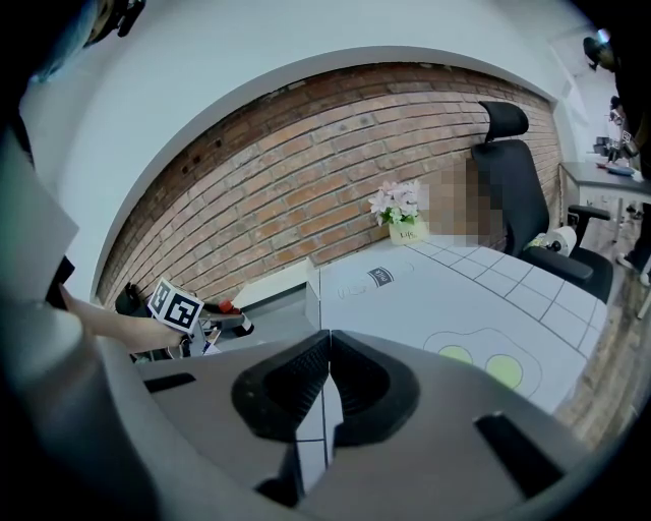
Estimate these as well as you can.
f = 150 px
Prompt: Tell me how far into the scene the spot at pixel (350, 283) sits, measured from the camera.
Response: 40.6 cm

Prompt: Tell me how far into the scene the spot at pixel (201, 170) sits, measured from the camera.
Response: 47.1 cm

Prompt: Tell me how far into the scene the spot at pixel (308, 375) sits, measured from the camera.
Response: 7.9 cm

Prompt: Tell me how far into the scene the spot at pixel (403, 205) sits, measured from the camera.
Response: 38.1 cm

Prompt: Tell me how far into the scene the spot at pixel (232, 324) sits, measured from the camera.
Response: 30.1 cm

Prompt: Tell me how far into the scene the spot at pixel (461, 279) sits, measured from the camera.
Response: 23.8 cm

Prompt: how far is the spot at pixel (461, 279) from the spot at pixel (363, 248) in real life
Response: 37.9 cm

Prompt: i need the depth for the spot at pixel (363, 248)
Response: 59.2 cm

